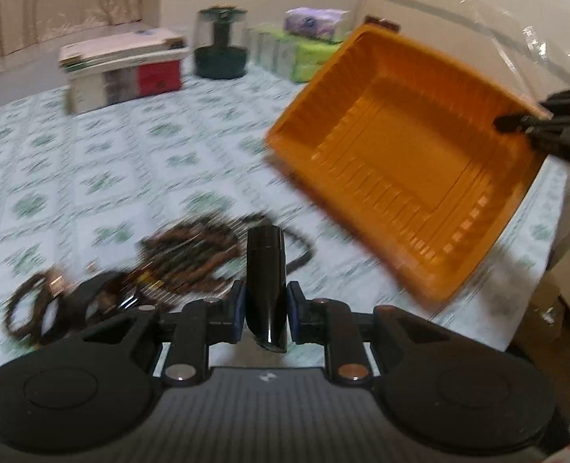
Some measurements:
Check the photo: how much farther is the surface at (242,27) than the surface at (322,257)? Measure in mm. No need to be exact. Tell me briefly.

Approximately 238 mm.

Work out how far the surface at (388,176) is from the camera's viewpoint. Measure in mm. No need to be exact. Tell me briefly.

I'd estimate 301 mm.

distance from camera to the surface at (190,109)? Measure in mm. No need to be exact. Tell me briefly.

I'd estimate 403 mm.

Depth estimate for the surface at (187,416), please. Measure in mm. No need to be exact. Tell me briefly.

Estimated at 46 mm.

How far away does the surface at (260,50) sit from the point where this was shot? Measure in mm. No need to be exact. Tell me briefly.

Depth: 598 mm.

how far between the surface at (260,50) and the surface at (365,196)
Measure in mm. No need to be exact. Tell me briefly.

That's roughly 504 mm.

